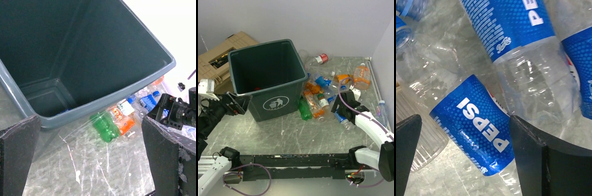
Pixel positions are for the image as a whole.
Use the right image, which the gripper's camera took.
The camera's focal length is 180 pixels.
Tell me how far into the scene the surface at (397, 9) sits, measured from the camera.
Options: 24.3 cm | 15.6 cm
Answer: 15.6 cm
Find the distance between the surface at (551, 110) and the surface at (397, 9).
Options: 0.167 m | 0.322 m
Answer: 0.167 m
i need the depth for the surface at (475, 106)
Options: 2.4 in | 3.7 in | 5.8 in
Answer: 5.8 in
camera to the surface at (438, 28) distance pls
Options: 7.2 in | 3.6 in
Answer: 7.2 in
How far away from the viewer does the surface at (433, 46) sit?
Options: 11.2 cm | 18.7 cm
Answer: 18.7 cm
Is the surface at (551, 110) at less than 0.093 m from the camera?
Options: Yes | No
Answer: No
